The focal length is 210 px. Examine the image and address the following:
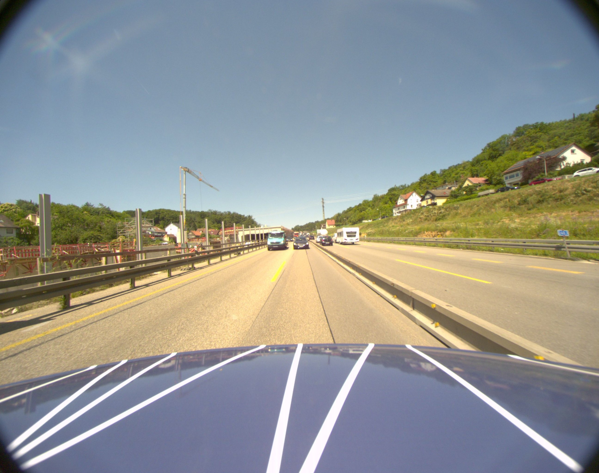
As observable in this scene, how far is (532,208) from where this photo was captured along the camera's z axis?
32312 mm

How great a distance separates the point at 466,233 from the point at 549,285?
2003cm

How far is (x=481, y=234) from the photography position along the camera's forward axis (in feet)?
68.9

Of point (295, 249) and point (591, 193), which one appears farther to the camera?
point (591, 193)

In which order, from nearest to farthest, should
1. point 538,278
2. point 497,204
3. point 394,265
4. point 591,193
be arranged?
point 538,278 < point 394,265 < point 591,193 < point 497,204

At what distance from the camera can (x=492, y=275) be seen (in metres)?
7.65

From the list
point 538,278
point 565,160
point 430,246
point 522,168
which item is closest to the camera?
point 538,278

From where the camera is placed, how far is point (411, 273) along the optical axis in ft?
28.2

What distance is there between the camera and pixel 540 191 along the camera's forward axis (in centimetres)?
3361

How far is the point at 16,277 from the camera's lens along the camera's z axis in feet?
74.6

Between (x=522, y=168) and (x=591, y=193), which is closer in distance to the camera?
(x=591, y=193)

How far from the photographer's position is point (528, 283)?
21.2ft

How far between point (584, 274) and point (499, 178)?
81.3 m

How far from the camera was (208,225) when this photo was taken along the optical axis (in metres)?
23.8

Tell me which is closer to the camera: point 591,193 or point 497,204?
point 591,193

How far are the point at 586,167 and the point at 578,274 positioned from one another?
194 feet

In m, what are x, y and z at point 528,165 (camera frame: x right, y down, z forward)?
(56.27, -18.21, 52.05)

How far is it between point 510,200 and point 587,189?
375 inches

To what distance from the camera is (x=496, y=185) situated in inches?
2681

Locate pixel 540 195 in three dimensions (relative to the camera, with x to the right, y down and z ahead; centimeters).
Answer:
(3764, -682, 3296)

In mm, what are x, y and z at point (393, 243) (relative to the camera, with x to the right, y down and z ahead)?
(13020, 640, 29451)

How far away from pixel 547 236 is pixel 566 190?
27.7 m

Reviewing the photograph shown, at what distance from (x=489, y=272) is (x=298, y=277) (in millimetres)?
7395
